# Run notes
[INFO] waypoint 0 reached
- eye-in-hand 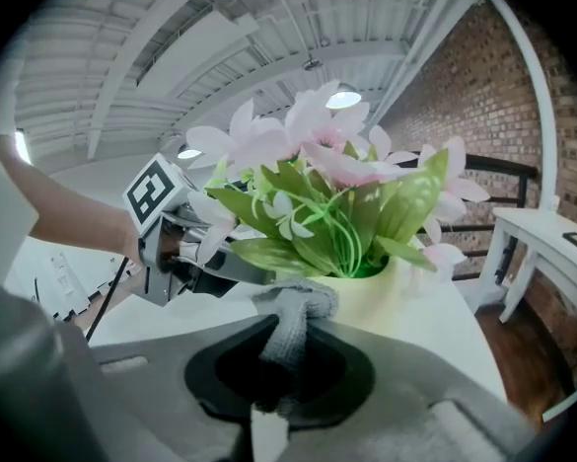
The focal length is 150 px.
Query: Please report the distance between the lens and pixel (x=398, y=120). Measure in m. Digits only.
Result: 2.54
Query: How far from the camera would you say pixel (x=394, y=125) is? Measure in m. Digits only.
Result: 2.88
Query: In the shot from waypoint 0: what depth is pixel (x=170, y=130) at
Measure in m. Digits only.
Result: 2.75
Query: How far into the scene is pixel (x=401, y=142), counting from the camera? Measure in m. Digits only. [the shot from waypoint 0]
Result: 2.69
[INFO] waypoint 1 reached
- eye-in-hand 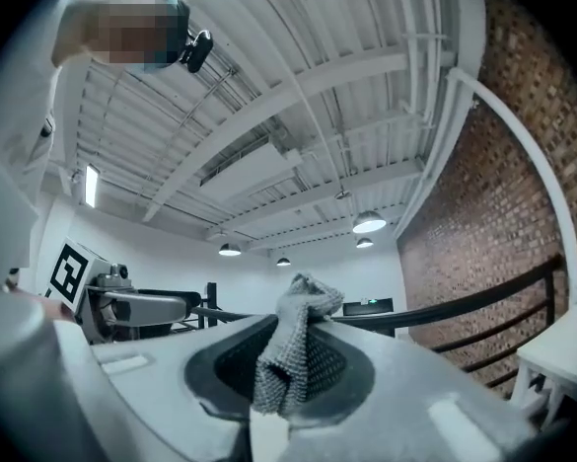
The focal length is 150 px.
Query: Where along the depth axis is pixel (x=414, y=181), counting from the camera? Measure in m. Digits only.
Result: 2.78
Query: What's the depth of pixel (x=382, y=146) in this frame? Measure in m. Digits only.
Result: 2.03
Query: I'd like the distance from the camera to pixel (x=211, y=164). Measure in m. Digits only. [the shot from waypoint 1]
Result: 2.13
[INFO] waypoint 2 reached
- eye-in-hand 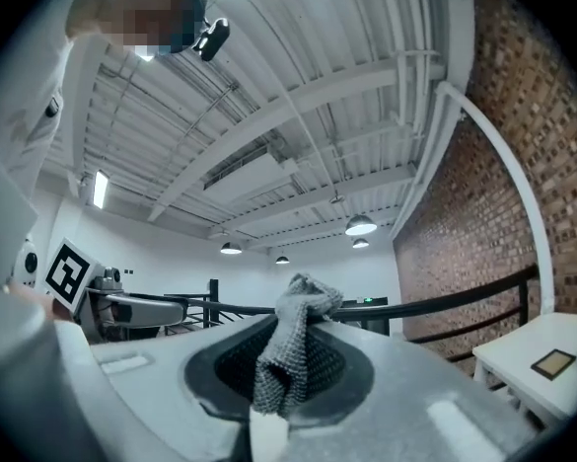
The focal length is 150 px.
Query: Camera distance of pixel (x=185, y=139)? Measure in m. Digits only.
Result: 1.65
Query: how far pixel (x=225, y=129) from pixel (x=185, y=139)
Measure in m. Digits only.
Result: 0.60
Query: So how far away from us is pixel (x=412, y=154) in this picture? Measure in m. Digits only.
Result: 2.12
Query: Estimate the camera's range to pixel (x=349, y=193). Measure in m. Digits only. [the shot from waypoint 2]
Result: 2.81
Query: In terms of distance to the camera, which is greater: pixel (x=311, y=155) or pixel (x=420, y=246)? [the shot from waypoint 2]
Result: pixel (x=420, y=246)
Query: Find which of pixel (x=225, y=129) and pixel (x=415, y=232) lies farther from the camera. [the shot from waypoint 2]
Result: pixel (x=415, y=232)
